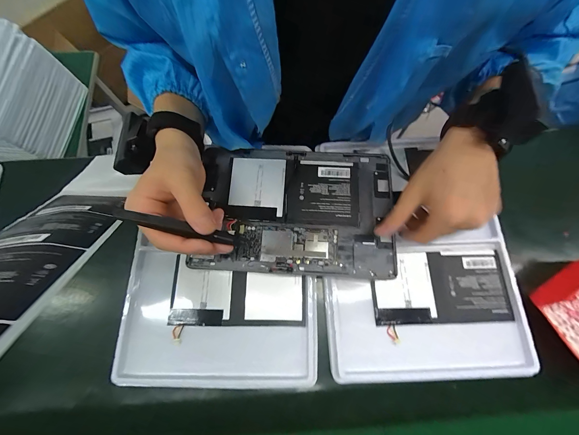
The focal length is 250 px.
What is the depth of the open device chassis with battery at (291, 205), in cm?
33.2
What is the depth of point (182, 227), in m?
0.221
